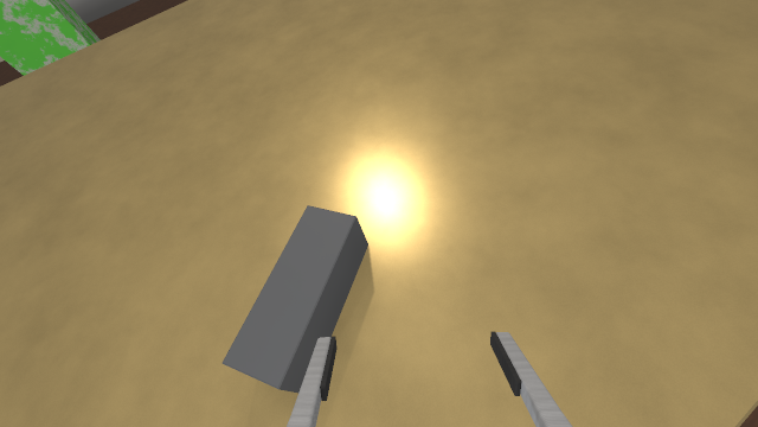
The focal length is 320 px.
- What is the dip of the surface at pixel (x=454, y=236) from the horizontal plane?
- 0°
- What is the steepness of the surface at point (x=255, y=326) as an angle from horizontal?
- 0°
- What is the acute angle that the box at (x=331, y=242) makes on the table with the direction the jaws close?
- 69°
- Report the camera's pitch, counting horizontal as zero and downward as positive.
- 56°
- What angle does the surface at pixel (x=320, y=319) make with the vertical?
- 0°
